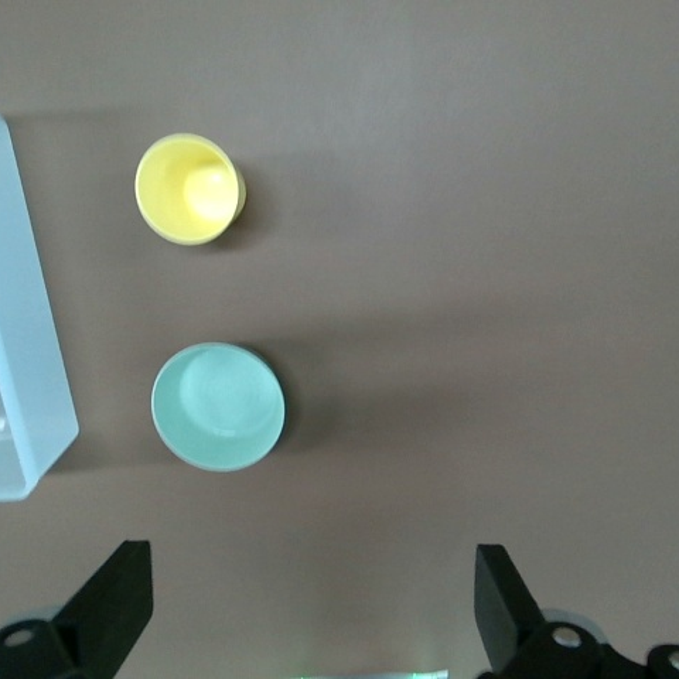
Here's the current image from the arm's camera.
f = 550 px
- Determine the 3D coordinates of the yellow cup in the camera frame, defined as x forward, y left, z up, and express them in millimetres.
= (484, 141, 138)
